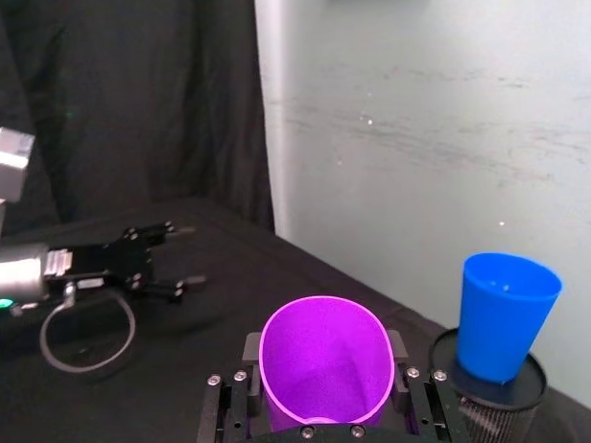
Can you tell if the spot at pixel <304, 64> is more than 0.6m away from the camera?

yep

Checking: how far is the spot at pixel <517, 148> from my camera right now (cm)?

approx. 62.8cm

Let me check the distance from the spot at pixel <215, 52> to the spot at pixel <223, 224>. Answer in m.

approx. 0.429m

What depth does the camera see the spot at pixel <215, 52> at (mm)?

approx. 890mm

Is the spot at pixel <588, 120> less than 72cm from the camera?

yep

